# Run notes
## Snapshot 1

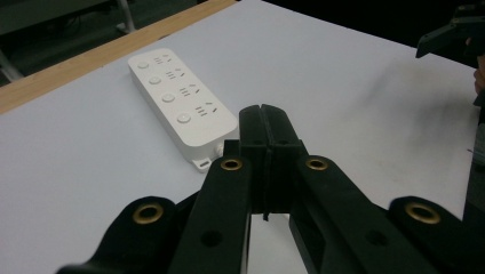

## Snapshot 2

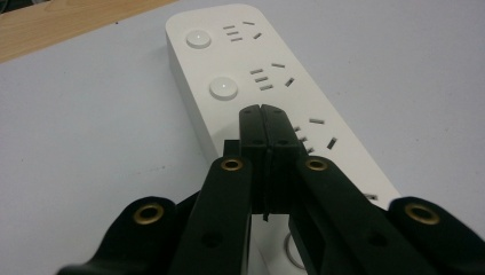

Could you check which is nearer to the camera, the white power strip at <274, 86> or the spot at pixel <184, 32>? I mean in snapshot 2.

The white power strip at <274, 86>.

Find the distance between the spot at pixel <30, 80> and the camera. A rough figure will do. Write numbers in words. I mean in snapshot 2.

Seven inches.

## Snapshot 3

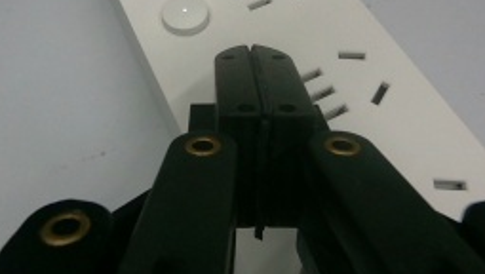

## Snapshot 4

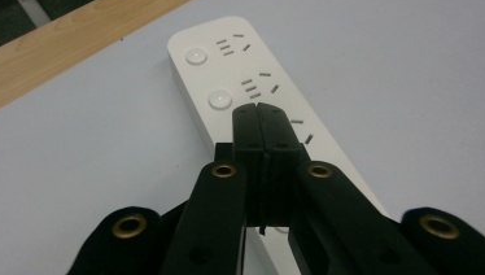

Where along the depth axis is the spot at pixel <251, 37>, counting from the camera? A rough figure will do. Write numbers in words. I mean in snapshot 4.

Eight inches.

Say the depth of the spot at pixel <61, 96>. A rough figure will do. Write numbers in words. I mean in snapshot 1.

Fourteen inches.

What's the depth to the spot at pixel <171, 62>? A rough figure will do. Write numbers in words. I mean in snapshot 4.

Eight inches.

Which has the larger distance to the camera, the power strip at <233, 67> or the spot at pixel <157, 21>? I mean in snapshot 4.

The spot at pixel <157, 21>.

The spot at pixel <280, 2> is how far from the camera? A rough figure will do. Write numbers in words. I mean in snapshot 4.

Eleven inches.

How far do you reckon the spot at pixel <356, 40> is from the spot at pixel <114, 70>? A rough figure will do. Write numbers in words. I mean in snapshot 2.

Eight inches.

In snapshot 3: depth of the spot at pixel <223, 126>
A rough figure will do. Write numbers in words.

Three inches.

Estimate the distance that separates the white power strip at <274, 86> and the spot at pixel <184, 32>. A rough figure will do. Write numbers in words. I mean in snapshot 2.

Three inches.

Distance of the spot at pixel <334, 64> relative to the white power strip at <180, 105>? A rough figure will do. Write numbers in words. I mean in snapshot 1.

Eleven inches.

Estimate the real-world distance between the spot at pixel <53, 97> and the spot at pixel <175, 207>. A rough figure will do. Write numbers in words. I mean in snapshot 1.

Fifteen inches.

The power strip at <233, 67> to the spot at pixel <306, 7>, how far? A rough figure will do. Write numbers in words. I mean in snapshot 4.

Five inches.

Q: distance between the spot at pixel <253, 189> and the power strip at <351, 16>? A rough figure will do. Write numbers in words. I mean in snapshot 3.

Three inches.

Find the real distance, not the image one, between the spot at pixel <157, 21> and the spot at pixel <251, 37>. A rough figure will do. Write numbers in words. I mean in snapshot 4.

Four inches.

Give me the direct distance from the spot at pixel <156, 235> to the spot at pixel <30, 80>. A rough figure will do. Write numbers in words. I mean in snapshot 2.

Seven inches.

